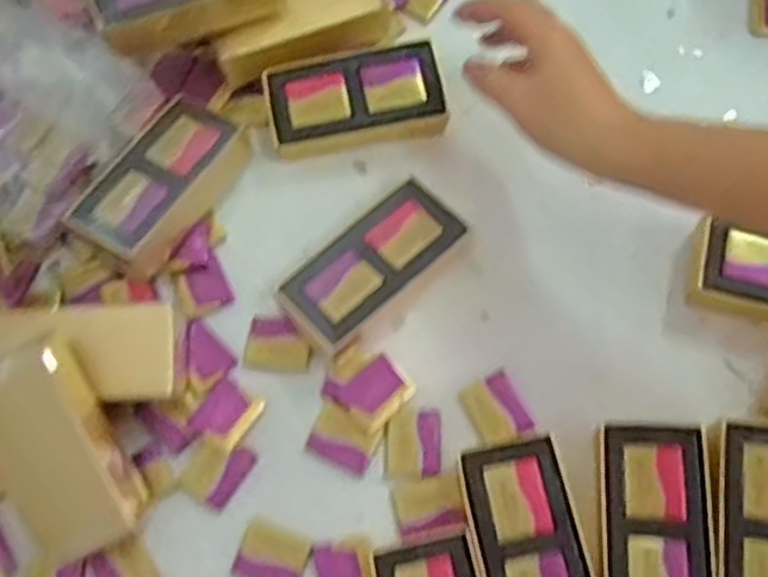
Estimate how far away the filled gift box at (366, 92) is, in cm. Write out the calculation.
Edges: (267, 115), (443, 85)
Real size ≈ 11.9 cm
Apparent size = √((443 − 267)² + (115 − 85)²) = 179 px
Focal length ≈ 820 px
Distance from the camera = focal length × real size ÷ apparent size = 820 × 11.9 ÷ 179 = 54.5 cm
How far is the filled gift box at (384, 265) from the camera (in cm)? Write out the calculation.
Edges: (298, 327), (441, 202)
Real size ≈ 11.8 cm
Apparent size = √((441 − 298)² + (327 − 202)²) = 190 px
Distance from the camera = focal length × real size ÷ apparent size = 820 × 11.8 ÷ 190 = 50.9 cm
